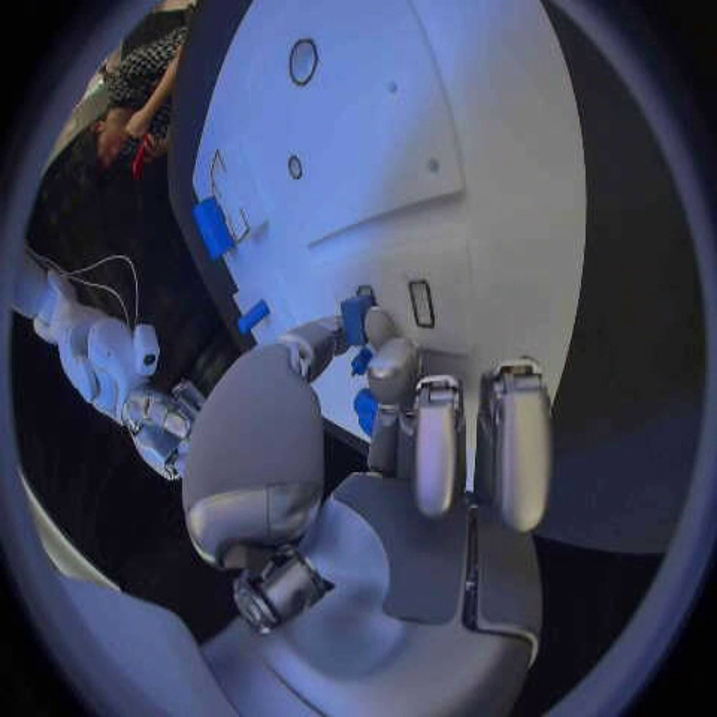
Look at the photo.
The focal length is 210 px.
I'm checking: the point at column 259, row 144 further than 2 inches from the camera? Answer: yes
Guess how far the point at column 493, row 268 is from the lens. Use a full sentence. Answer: Measured from the camera, the point at column 493, row 268 is 76 millimeters away.
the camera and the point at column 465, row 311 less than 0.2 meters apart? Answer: yes
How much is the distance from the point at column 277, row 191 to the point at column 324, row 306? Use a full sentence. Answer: The Euclidean distance from the point at column 277, row 191 to the point at column 324, row 306 measures 83 millimeters.
